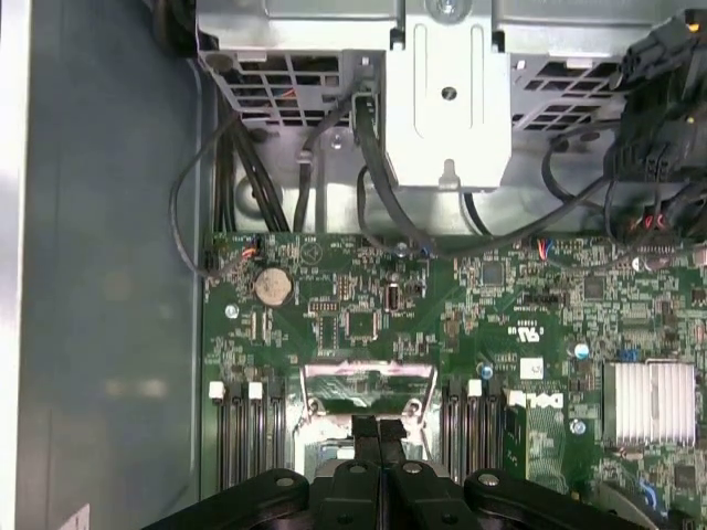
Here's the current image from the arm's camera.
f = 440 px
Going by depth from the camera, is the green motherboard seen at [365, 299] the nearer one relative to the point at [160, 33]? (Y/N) N
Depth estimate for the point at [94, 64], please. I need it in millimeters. 142 millimeters from the camera.
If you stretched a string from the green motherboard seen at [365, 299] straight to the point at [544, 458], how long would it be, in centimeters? 13.6 centimeters or so.
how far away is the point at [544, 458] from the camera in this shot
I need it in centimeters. Estimated at 24.6 centimeters.
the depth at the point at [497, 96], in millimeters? Depth: 167 millimeters.
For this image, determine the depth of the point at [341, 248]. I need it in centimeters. It's roughly 24.8 centimeters from the lens.
